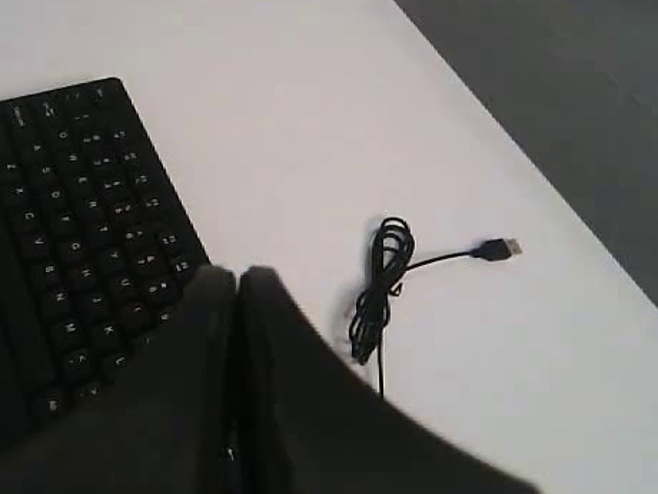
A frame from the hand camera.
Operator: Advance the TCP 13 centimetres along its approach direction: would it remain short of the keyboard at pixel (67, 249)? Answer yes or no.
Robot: yes
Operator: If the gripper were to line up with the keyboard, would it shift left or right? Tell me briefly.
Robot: Left.
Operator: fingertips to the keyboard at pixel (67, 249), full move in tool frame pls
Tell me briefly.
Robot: Shift 9.3 centimetres left, 12.3 centimetres down and 27.2 centimetres forward.
